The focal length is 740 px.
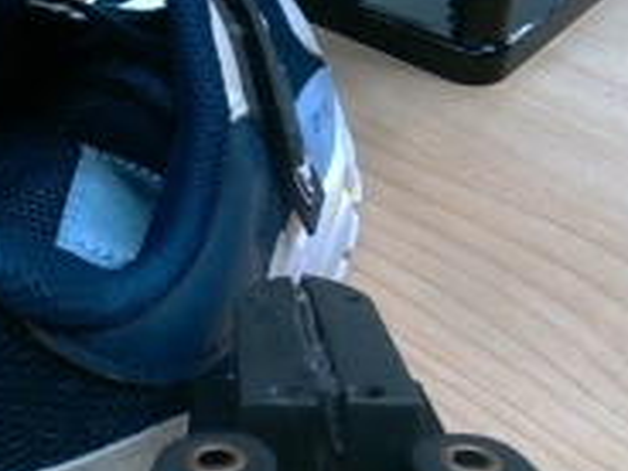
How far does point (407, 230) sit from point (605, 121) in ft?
0.28

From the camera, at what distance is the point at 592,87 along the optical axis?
0.871 feet

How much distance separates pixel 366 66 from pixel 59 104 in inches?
6.05

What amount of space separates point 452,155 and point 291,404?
176 millimetres

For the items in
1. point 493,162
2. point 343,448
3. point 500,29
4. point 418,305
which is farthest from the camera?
point 500,29

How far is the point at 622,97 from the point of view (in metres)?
0.26

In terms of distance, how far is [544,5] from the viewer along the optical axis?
0.28 m

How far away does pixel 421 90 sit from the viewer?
26.4 cm

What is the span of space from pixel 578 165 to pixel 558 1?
3.04 inches

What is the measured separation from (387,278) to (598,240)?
6.0 cm

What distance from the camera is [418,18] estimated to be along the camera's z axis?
271 millimetres

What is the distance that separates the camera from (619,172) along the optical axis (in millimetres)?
234

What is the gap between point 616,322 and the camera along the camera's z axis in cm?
19.2

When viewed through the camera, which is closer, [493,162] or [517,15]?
[493,162]

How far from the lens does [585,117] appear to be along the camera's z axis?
0.830 ft

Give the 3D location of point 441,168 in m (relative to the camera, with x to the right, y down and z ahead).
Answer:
(0.038, -0.020, 0.233)

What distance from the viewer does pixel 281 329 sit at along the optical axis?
0.09m

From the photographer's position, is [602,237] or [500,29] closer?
[602,237]

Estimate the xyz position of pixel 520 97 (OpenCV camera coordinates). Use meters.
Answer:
(0.068, -0.046, 0.261)

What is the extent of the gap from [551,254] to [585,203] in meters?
0.03

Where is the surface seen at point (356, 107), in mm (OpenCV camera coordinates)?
(13, -42, 256)

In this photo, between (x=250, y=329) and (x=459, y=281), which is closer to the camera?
(x=250, y=329)

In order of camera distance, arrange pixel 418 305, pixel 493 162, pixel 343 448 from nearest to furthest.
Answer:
1. pixel 343 448
2. pixel 418 305
3. pixel 493 162
